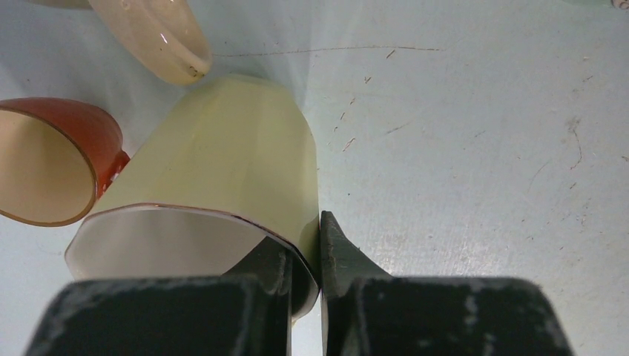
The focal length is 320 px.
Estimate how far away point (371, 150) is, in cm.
21.5
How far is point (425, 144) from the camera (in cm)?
21.5
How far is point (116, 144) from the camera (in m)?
0.182
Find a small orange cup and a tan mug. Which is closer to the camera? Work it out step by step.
Small orange cup: pixel (64, 159), depth ≈ 15.3 cm
Tan mug: pixel (213, 190), depth ≈ 8.7 cm
Compare the depths: 8.7 < 15.3
Closer: tan mug
